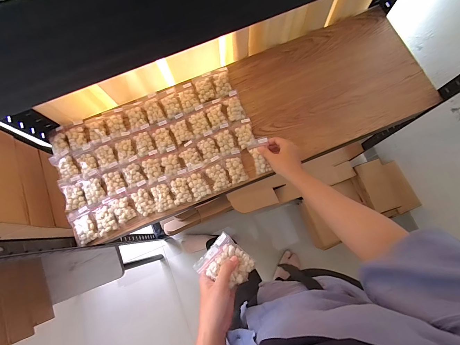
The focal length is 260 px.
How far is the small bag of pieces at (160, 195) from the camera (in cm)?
56.2
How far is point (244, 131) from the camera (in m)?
0.581
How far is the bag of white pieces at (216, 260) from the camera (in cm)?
38.9
